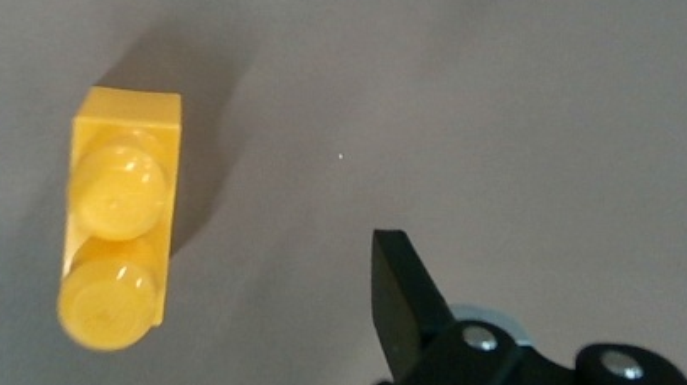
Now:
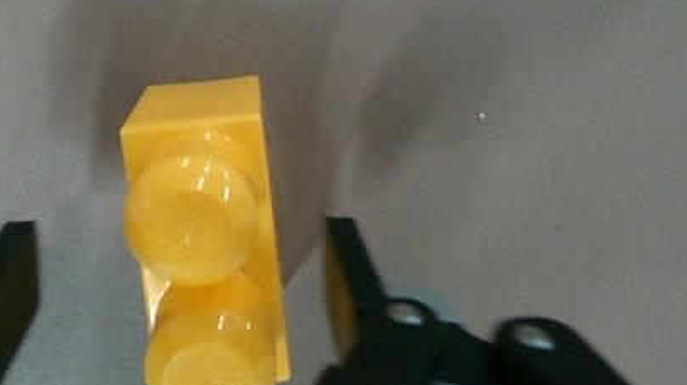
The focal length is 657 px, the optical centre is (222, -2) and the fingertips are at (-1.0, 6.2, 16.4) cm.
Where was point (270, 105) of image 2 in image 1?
[186, 118]
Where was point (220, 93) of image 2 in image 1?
[151, 103]
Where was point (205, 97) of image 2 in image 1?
[139, 103]
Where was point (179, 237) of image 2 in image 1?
[108, 203]
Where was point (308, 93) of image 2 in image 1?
[215, 114]
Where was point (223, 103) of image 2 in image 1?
[153, 112]
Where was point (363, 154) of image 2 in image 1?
[249, 168]
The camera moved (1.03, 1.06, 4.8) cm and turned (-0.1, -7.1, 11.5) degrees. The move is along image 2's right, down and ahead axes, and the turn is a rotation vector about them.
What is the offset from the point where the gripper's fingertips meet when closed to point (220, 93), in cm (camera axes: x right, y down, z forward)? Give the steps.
In image 1: (151, 103)
Lens distortion: small
With the camera's turn undone = (151, 103) rotated by (0.1, 7.1, -11.5) degrees = (254, 105)
Shift in x = 254 - 220 = 34 px
Pixels from centre = 254 - 222 = 32 px
Depth = (focal length · move right - pixels from centre · move ahead) / shift = (657 · 1.03 - 32 · 4.8) / 34 = (676.71 - 153.6) / 34 = 523.11 / 34 = 15.4 cm
Right of the camera = (x - centre x) · depth / focal length = (220 - 222) · 15.4 / 657 = 0.0 cm
Down from the camera = (y - centre y) · depth / focal length = (93 - (-2)) · 15.4 / 657 = 2.2 cm
From the fingertips = (right, down, depth) - fingertips = (0.0, 2.2, 15.4) - (-1.0, 6.2, 16.4) = (1.0, -4.0, -1.0) cm
Would the fingertips close on that exact spot? no
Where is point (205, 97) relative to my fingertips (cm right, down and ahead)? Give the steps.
In image 1: (139, 103)
Lens distortion: small
With the camera's turn undone = (139, 103) rotated by (0.1, 7.1, -11.5) degrees = (243, 107)
Shift in x = 243 - 205 = 38 px
Pixels from centre = 243 - 222 = 21 px
Depth = (focal length · move right - pixels from centre · move ahead) / shift = (657 · 1.03 - 21 · 4.8) / 38 = (676.71 - 100.8) / 38 = 575.91 / 38 = 15.2 cm
Right of the camera = (x - centre x) · depth / focal length = (205 - 222) · 15.2 / 657 = -0.4 cm
Down from the camera = (y - centre y) · depth / focal length = (97 - (-2)) · 15.2 / 657 = 2.3 cm
From the fingertips = (right, down, depth) - fingertips = (-0.4, 2.3, 15.2) - (-1.0, 6.2, 16.4) = (0.6, -3.9, -1.2) cm
Would the fingertips close on that exact spot? no
